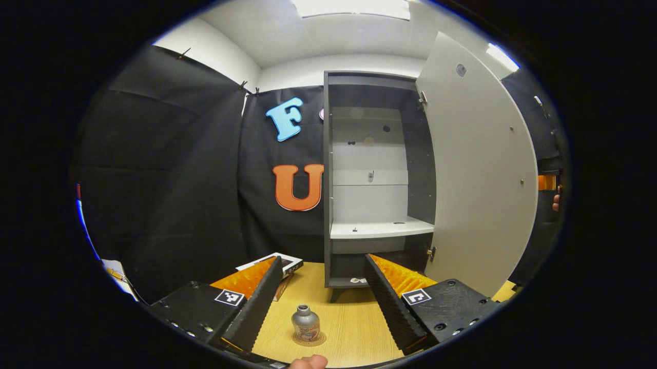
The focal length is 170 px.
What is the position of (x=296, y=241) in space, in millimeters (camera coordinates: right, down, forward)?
(-175, 361, 871)

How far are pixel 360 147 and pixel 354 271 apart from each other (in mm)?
585

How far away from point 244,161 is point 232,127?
271 millimetres

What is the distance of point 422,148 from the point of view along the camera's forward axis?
21.11 inches

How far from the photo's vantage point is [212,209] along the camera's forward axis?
73.4cm

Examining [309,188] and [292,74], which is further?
[292,74]

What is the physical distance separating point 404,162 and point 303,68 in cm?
168.7

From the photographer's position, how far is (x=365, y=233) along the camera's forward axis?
425 millimetres

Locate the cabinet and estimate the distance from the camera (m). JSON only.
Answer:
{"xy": [380, 179], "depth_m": 0.695}

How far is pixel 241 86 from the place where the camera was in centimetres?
85.8

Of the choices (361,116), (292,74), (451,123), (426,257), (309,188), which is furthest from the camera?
(292,74)

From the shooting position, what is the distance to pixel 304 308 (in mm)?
244

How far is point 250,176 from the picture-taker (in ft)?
3.015

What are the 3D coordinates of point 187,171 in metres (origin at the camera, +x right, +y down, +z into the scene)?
(-0.715, -0.079, 0.609)

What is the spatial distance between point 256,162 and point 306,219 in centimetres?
49.5

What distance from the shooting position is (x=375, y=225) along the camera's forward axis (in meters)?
0.553

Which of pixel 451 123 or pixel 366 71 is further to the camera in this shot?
pixel 366 71

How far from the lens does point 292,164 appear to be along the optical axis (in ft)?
3.088

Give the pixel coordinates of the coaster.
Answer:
(310,343)

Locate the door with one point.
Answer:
[477, 169]
